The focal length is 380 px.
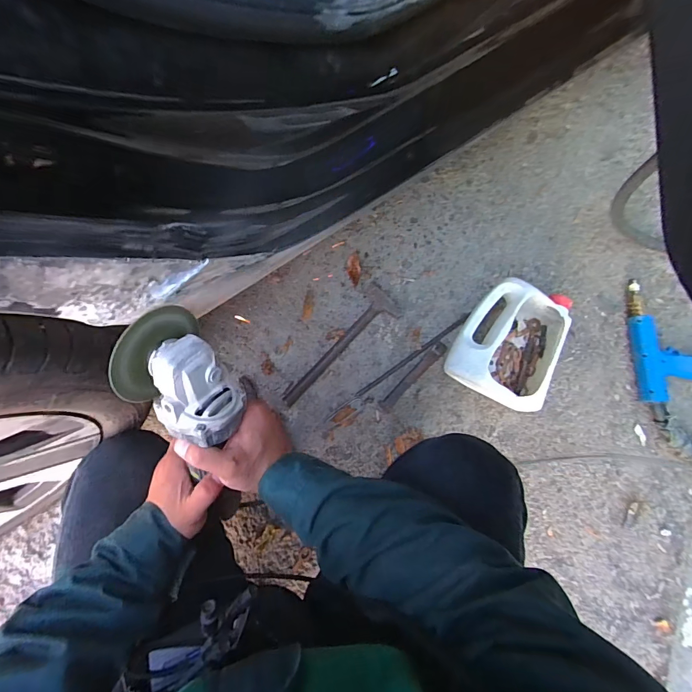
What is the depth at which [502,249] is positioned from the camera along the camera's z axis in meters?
0.803

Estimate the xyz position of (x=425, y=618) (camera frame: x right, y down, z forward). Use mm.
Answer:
(62, 210, 296)

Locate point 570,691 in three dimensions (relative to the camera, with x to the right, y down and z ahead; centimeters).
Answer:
(12.5, 19.2, 21.4)

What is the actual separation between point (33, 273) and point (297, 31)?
0.306 m

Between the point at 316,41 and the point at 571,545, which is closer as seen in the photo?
the point at 316,41

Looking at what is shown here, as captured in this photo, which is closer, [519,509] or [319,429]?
[519,509]

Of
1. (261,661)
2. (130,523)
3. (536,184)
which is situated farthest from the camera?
(536,184)

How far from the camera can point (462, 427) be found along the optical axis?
0.736m

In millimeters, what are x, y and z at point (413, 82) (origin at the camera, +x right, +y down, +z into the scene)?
(79, -309, 441)

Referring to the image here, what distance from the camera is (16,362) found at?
0.321 meters

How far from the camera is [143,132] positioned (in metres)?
0.281

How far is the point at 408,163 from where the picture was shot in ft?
1.558

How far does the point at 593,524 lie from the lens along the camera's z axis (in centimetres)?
70.9

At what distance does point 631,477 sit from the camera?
2.357 feet

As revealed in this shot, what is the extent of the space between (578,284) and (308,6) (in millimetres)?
704

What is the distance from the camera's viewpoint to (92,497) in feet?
1.611

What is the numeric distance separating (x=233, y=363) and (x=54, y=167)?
1.678 ft

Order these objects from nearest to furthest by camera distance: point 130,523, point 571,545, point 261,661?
point 261,661
point 130,523
point 571,545

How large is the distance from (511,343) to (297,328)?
429 mm

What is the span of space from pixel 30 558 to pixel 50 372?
59.4cm

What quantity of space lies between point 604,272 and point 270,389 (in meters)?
0.747

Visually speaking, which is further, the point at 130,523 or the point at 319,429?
the point at 319,429

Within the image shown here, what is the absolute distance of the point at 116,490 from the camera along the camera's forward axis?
0.504 meters
